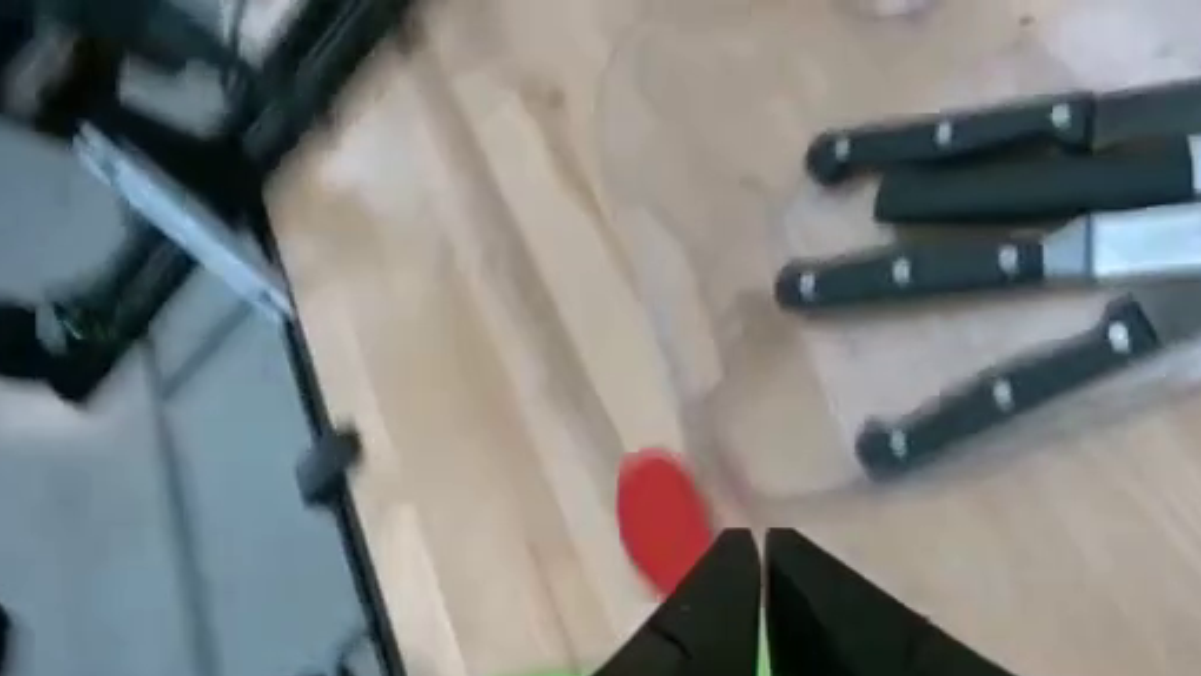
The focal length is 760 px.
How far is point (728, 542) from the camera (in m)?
0.098
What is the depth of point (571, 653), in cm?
36.5
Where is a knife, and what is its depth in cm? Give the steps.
Position in the image: (1159, 316)
Endpoints: (1131, 295), (1158, 353)
Apparent size = sqrt((1158 - 1131)^2 + (353 - 295)^2) = 64 px
Real size: about 2.1 cm
Depth = focal length * real size / apparent size = 760 * 2.1 / 64 = 24.9 cm
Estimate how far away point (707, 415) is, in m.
0.343
